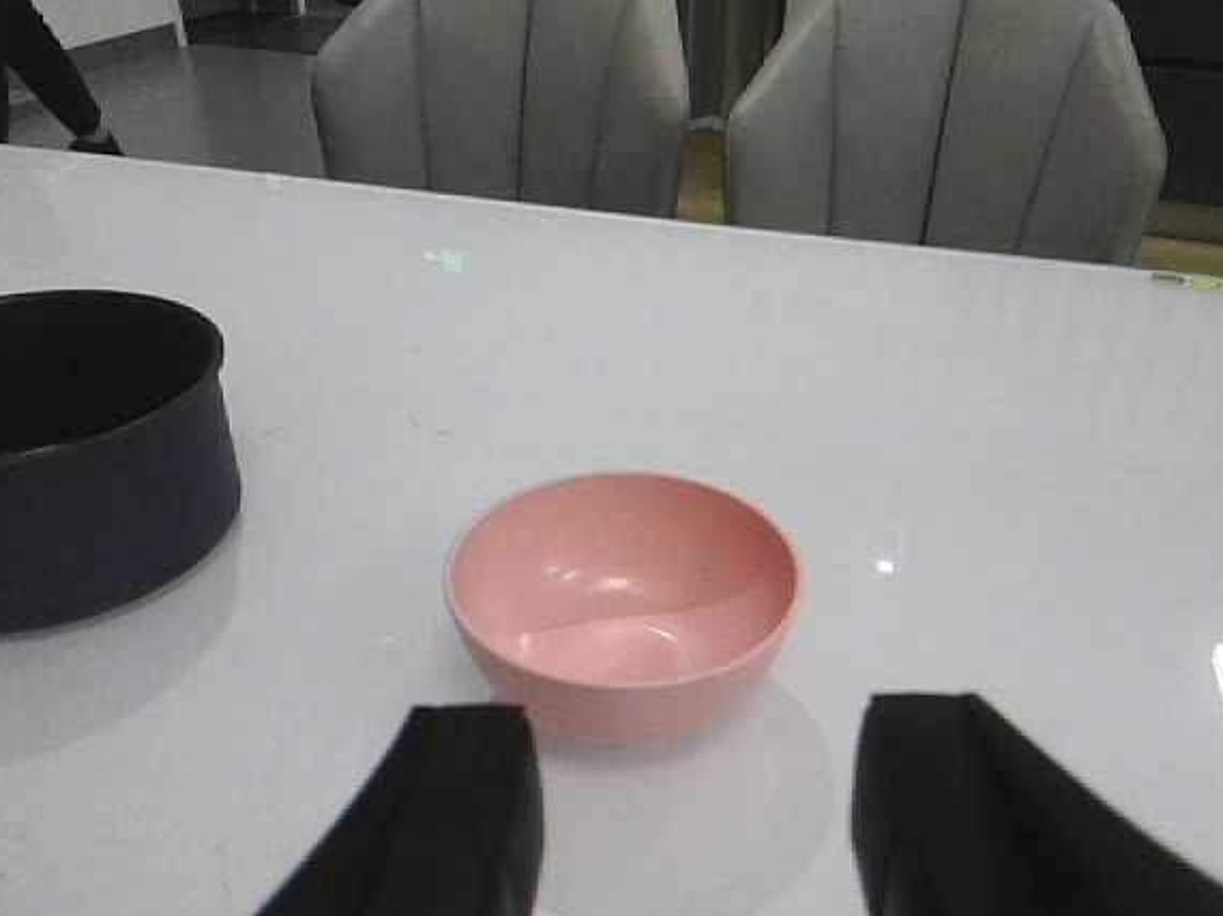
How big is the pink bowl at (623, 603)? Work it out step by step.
True size ≈ 12.7 cm
Opposite edges: (451, 606), (794, 606)
Apparent size = 794 − 451 = 343 px
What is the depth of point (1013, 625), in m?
0.472
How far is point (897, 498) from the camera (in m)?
0.557
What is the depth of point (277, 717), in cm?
40.9
